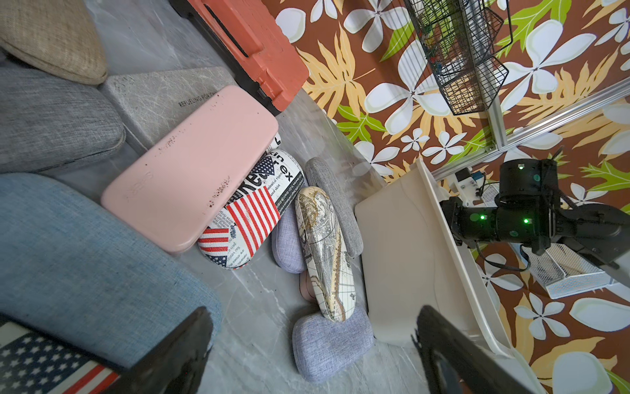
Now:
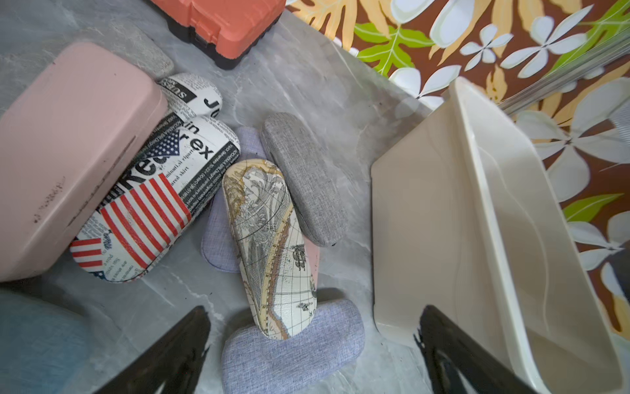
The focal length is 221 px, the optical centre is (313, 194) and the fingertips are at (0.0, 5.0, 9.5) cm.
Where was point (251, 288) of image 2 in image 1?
[323, 279]
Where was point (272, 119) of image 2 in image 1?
[317, 161]
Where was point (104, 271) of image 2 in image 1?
[228, 256]
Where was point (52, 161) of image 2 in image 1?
[221, 163]
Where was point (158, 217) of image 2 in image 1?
[264, 219]
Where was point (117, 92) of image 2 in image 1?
[260, 125]
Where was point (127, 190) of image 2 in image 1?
[244, 194]
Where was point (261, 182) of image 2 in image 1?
[324, 203]
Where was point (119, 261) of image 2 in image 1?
[239, 249]
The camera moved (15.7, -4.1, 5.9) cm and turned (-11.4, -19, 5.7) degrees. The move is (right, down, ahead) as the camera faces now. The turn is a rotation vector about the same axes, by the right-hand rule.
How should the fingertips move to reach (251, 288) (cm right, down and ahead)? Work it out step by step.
Match in image 1: (323, 279)
Lens distortion: small
With the camera's turn undone = (323, 279) rotated by (11.4, 19, -5.7) degrees = (404, 231)
Shift in x = 404 - 251 = 153 px
Pixels from centre = 404 - 313 = 91 px
Depth = (focal length · move right - pixels from centre · move ahead) / shift = (221 · 15.7 - 91 · 5.9) / 153 = (3469.7 - 536.9) / 153 = 2932.8 / 153 = 19.2 cm
Right of the camera ≈ -5.3 cm
Down from the camera ≈ 7.7 cm
From the fingertips = (right, down, depth) - fingertips = (-5.3, 7.7, 19.2) - (0.0, 5.0, 9.5) = (-5.3, 2.7, 9.7) cm
Is that point where the fingertips would close? no
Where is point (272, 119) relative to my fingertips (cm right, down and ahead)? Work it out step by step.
Match in image 1: (317, 161)
Lens distortion: small
With the camera's turn undone = (317, 161) rotated by (11.4, 19, -5.7) degrees = (390, 106)
Shift in x = 390 - 272 = 118 px
Pixels from centre = 390 - 313 = 77 px
Depth = (focal length · move right - pixels from centre · move ahead) / shift = (221 · 15.7 - 77 · 5.9) / 118 = (3469.7 - 454.3) / 118 = 3015.4 / 118 = 25.6 cm
Right of the camera ≈ -4.7 cm
Down from the camera ≈ -8.1 cm
From the fingertips = (right, down, depth) - fingertips = (-4.7, -8.1, 25.6) - (0.0, 5.0, 9.5) = (-4.7, -13.1, 16.1) cm
Is that point where the fingertips would close? no
